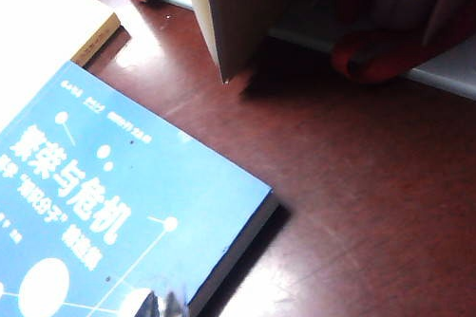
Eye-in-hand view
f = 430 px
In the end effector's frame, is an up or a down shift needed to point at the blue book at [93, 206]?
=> Down.
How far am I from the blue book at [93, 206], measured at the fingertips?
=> 5.1 inches.
